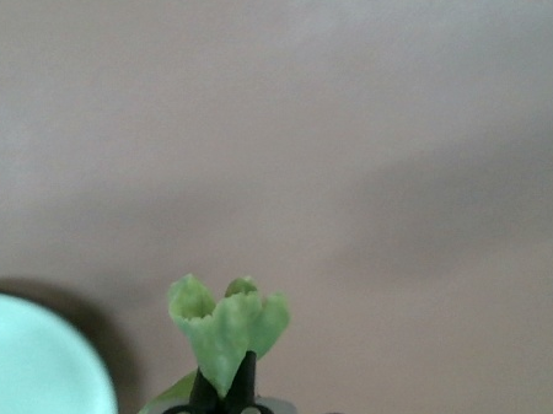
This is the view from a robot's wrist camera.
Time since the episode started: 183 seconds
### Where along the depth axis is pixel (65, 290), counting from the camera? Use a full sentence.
Pixel (65, 290) has a depth from the camera of 36.4 cm.

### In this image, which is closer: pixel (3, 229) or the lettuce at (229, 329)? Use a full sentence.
Measured from the camera, the closer of pixel (3, 229) and the lettuce at (229, 329) is the lettuce at (229, 329).

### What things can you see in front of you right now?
I can see a leafy green piece that looks like lettuce, part of a pale mint round object like a plate, dark gripper tips and a plain beige-grey surface.

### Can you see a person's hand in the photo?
No, there is no person's hand in view.

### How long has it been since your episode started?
It has been 183 seconds since the episode started.

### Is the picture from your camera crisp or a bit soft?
The picture is a bit soft and grainy, with dull lighting and blurry shadows.

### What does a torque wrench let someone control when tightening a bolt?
A torque wrench lets someone control how much turning force is applied to the bolt.

